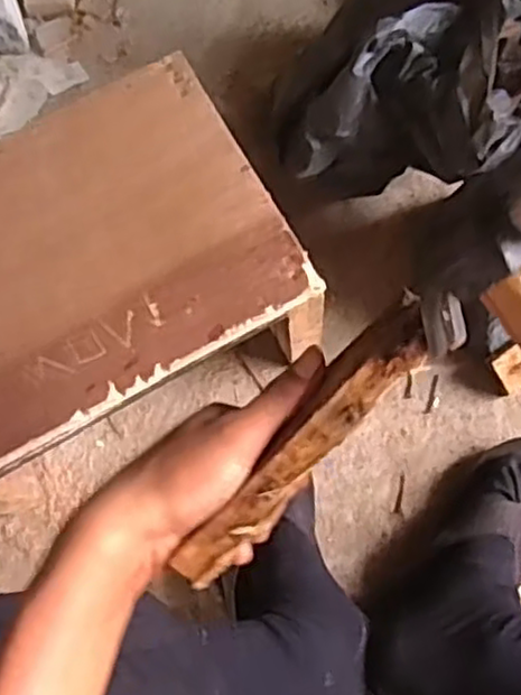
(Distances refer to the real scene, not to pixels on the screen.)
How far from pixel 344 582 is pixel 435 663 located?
0.130 metres

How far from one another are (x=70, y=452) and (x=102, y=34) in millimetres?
460

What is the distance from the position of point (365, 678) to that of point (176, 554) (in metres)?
0.328

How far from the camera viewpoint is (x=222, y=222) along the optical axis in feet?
1.928

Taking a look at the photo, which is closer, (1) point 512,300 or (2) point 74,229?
(1) point 512,300

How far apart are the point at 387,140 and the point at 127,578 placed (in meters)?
0.435

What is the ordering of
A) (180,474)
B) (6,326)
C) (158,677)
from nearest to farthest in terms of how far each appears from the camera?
(180,474), (158,677), (6,326)

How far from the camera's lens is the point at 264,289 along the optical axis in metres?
0.575

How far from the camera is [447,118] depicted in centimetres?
60.7

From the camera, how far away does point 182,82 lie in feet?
2.020

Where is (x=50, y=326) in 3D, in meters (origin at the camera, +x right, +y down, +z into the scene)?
(-0.151, -0.015, 0.581)

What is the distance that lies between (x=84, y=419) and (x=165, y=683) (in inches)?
7.31

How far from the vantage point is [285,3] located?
0.889m

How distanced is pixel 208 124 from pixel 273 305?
0.501 feet

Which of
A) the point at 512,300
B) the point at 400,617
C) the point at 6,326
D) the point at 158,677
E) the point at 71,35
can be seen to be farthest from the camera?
the point at 71,35

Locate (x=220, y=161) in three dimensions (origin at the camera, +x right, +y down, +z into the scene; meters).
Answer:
(-0.030, -0.140, 0.601)

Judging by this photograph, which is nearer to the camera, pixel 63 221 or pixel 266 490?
pixel 266 490

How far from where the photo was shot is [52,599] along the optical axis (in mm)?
349

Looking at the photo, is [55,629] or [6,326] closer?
[55,629]

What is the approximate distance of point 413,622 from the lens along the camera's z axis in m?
0.639

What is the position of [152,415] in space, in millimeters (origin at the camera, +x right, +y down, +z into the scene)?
(-104, 67, 782)

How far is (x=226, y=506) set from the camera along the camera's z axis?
382 mm

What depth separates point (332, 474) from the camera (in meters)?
0.753
